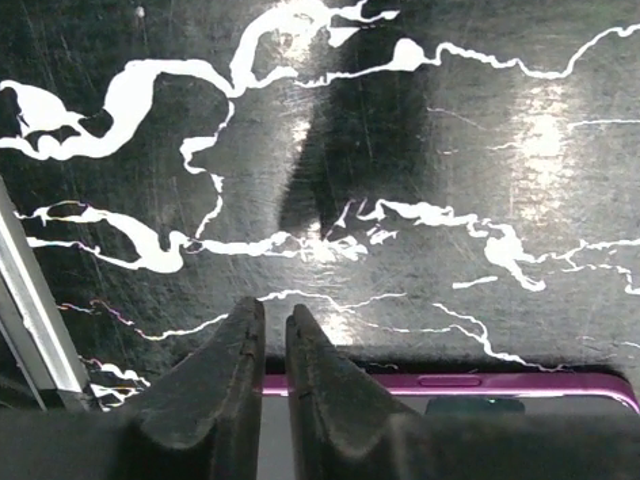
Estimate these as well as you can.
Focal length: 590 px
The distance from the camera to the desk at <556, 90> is 5.1 inches.
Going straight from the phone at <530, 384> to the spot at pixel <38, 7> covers 6.5 inches.
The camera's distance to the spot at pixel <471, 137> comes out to 5.5 inches.
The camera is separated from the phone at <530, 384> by 6.7 inches.
